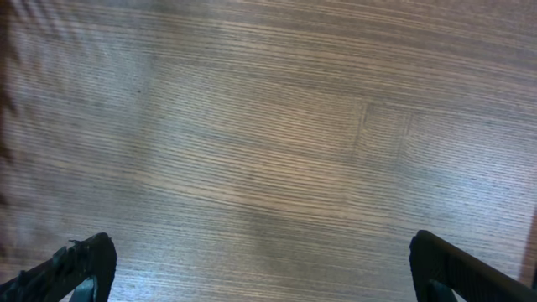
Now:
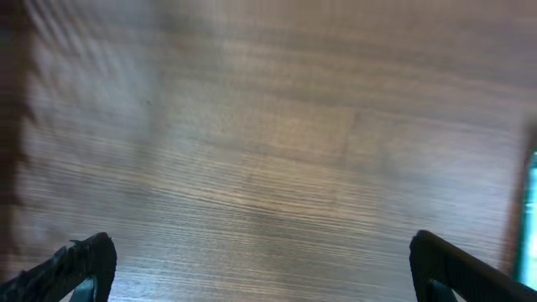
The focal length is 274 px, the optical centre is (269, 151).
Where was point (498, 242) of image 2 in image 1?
[522, 245]
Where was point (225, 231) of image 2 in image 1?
[224, 232]
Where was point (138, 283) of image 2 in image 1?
[133, 286]
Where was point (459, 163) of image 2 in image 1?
[481, 159]
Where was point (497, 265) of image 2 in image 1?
[518, 269]
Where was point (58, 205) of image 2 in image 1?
[44, 203]
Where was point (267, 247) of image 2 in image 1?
[270, 248]
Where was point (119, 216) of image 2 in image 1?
[110, 216]
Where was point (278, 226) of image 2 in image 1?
[281, 226]
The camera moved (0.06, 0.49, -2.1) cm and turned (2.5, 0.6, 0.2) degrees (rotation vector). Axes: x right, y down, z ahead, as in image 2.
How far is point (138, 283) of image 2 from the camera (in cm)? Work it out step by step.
Same point in image 1: (133, 286)
Lens distortion: small
Corrected for the turn = (133, 286) rotated by (-2.5, -0.6, -0.2) degrees = (127, 302)
Shift in y = 302 − 283 = 19 px
Pixels from centre = 302 − 151 = 151 px
Depth = (focal length × move down − pixels from centre × move ahead) / shift = (274 × 0.49 − 151 × (-2.1)) / 19 = (134.26 − (-317.1)) / 19 = 451.36 / 19 = 23.8 cm
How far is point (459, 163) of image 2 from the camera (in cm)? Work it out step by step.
Same point in image 1: (481, 159)
Lens distortion: small
Corrected for the turn = (481, 159) rotated by (-2.5, -0.6, -0.2) degrees = (477, 170)
Shift in x = 477 − 459 = 18 px
Pixels from centre = 477 − 269 = 208 px
Depth = (focal length × move right − pixels from centre × move ahead) / shift = (274 × 0.06 − 208 × (-2.1)) / 18 = (16.44 − (-436.8)) / 18 = 453.24 / 18 = 25.2 cm
